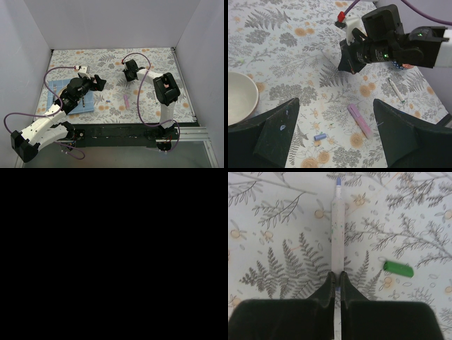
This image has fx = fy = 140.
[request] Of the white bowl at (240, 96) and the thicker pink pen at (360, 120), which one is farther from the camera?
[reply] The thicker pink pen.
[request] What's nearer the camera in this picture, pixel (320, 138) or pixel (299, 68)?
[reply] Pixel (320, 138).
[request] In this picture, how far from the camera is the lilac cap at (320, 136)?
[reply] Roughly 14.1 in.
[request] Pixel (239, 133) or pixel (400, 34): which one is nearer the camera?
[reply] Pixel (239, 133).
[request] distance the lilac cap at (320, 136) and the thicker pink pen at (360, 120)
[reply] Roughly 5.2 in.
